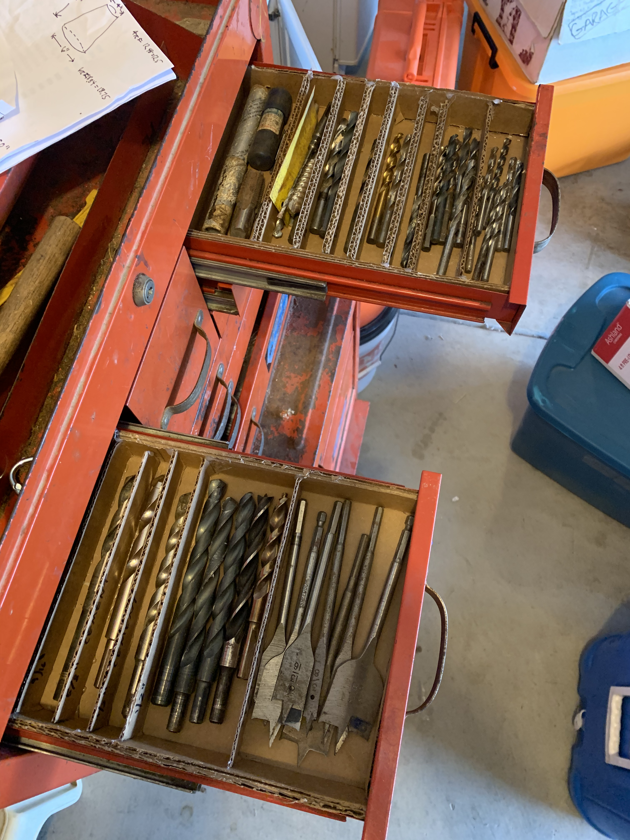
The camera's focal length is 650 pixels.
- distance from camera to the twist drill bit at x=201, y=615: 41.1 centimetres
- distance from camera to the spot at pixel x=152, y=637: 38.8 centimetres
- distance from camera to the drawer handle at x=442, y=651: 41.3 centimetres
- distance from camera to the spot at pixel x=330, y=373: 63.6 centimetres
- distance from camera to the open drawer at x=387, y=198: 50.0 centimetres
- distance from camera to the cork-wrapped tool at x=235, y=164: 49.3 centimetres
